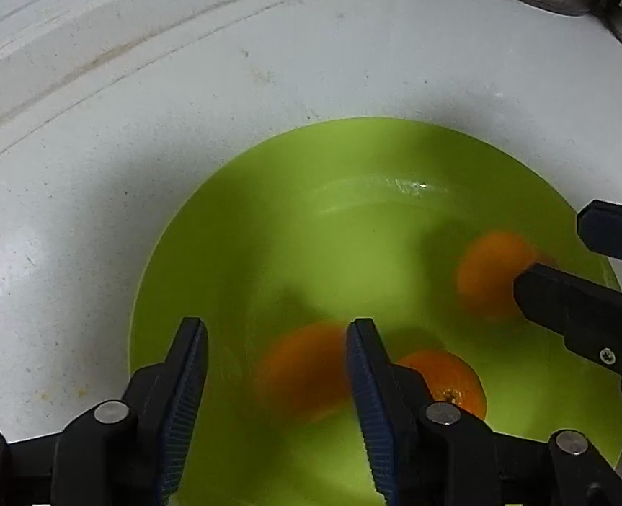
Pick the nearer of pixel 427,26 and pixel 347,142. pixel 347,142
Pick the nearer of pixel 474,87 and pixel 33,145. pixel 33,145
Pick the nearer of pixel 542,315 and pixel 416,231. pixel 542,315
